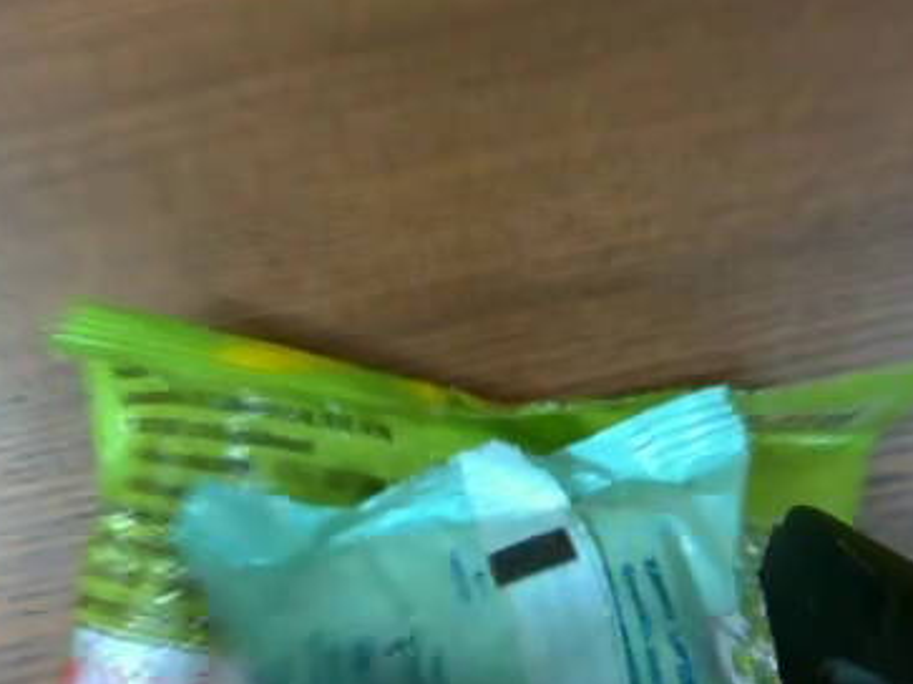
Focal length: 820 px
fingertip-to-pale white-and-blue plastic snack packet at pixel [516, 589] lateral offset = right by 0.021 metres
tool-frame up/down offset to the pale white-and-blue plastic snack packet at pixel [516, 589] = down by 0.016 metres
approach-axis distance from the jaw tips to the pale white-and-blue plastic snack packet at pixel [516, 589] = 0.010 metres
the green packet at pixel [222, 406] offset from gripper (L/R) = left by 0.024 metres
